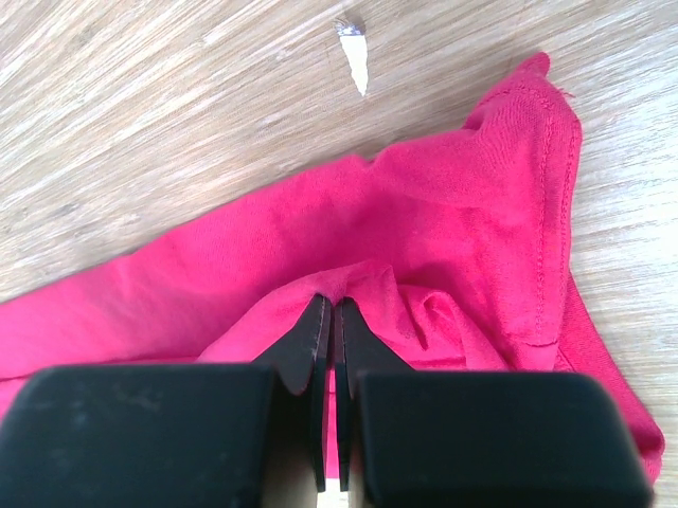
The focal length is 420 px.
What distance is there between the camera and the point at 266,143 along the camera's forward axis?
20.0 centimetres

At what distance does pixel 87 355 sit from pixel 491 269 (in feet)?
1.07

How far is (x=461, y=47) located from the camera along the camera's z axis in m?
0.15

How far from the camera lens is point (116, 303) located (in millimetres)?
290

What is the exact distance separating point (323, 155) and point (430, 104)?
5.3 cm

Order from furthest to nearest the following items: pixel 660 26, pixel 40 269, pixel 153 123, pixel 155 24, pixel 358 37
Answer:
pixel 40 269 > pixel 153 123 > pixel 155 24 > pixel 358 37 > pixel 660 26

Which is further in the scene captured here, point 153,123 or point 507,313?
point 153,123

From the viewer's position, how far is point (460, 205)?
0.15m

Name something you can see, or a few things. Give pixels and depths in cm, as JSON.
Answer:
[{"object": "worktop", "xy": [160, 106], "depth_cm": 21.5}, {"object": "white scrap", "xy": [355, 58], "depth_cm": 16.8}]

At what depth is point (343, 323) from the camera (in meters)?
0.11

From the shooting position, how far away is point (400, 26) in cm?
15.7

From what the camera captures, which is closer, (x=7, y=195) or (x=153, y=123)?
(x=153, y=123)

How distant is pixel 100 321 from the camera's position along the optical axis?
12.10 inches

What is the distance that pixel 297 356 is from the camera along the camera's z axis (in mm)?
88

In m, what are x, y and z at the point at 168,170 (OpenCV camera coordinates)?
(-0.096, -0.046, 0.230)

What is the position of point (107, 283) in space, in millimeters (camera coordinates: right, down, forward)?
(-162, 21, 286)

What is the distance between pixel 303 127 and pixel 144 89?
9.3 cm

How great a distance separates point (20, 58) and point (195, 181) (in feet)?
0.43
